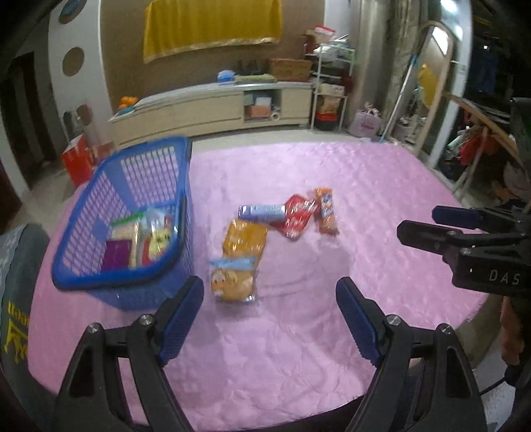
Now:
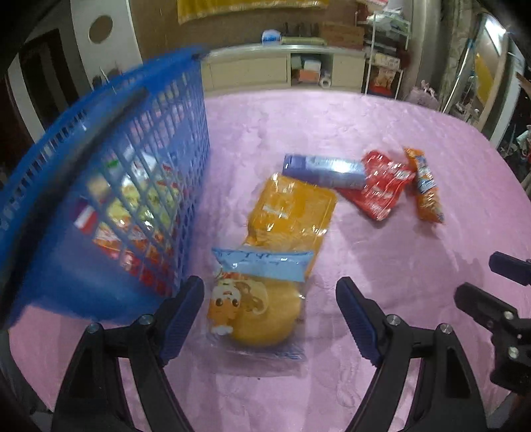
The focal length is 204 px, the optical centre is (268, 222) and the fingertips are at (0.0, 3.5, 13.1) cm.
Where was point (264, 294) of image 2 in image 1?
[235, 277]
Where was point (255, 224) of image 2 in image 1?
[226, 247]
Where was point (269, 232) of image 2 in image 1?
[234, 250]
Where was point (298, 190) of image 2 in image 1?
[246, 227]
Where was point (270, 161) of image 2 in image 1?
[230, 210]
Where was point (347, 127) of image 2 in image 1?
[281, 176]
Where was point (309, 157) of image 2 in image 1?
[252, 207]
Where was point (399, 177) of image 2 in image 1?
[309, 210]
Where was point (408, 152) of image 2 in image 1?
[317, 192]
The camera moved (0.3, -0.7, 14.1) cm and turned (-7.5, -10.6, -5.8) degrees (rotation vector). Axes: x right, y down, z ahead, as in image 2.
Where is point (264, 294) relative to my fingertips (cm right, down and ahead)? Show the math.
Same point in image 1: (235, 277)
Lens distortion: small
With the camera's turn undone = (235, 277) rotated by (7.5, 10.6, 5.8) degrees = (270, 247)
Disparity in y = 247 - 294 = -47 px
Pixels from centre = 247 - 222 = 25 px
Depth = (focal length * move down - pixels from centre * move ahead) / disparity = (204 * (-0.7) - 25 * 14.1) / (-47) = (-142.8 - 352.5) / (-47) = -495.3 / (-47) = 10.5 cm
Right of the camera ≈ -0.2 cm
Down from the camera ≈ 3.9 cm
From the fingertips = (right, down, depth) - fingertips = (-0.2, 3.9, 10.5) - (0.0, 3.5, 13.1) = (-0.2, 0.4, -2.6) cm
Between the fingers? maybe
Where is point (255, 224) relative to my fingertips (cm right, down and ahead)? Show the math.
Same point in image 1: (226, 247)
Lens distortion: small
With the camera's turn undone = (226, 247) rotated by (7.5, 10.6, 5.8) degrees = (264, 218)
Disparity in x = 264 - 255 = 9 px, too small to triangulate
Depth ≈ 14.5 cm
Right of the camera = (x - centre x) * depth / focal length = (255 - 268) * 14.5 / 204 = -0.9 cm
Down from the camera = (y - centre y) * depth / focal length = (224 - 222) * 14.5 / 204 = 0.1 cm
From the fingertips = (right, down, depth) - fingertips = (-0.9, 0.1, 14.5) - (0.0, 3.5, 13.1) = (-0.9, -3.4, 1.4) cm
Between the fingers? no
